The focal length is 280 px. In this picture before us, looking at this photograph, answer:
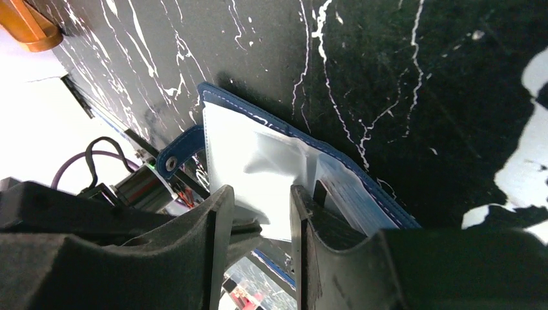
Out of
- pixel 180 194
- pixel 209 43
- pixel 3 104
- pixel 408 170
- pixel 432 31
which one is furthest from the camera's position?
pixel 3 104

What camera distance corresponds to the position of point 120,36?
199 millimetres

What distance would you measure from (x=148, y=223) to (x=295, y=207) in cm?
8.2

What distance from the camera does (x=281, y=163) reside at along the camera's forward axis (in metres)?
0.144

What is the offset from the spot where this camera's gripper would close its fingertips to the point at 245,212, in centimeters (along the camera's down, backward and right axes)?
(1.7, -2.9, -1.1)

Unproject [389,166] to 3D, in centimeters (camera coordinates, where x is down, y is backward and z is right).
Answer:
(0.3, -9.7, 4.0)

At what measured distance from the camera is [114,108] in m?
0.381

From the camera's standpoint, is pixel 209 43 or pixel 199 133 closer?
pixel 209 43

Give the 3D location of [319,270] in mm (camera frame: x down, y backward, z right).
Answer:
(27, -66, 11)

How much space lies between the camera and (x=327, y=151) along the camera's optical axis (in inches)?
4.38

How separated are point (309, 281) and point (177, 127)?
191 millimetres

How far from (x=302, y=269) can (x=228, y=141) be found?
8.7 centimetres

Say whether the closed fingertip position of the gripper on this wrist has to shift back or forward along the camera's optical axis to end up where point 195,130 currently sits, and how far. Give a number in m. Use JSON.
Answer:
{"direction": "forward", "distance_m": 0.023}

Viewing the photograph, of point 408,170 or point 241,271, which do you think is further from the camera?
point 241,271

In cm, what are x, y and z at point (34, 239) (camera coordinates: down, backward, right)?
(1.0, -3.3, -2.9)

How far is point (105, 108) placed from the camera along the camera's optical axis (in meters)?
0.430

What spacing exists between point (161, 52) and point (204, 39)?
0.053 meters

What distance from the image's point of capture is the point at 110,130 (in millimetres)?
533

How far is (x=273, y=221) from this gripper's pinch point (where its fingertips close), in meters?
0.038

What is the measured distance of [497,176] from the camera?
0.240ft

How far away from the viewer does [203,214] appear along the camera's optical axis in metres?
0.099

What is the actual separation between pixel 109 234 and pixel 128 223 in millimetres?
11

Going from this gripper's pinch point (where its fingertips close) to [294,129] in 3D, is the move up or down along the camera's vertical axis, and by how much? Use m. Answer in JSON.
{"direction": "up", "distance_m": 0.030}

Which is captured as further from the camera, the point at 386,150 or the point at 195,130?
the point at 195,130

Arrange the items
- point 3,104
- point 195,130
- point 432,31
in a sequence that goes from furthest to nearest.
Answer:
point 3,104 > point 195,130 > point 432,31

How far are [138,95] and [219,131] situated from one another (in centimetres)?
14.5

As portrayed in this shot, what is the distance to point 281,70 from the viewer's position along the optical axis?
0.105 m
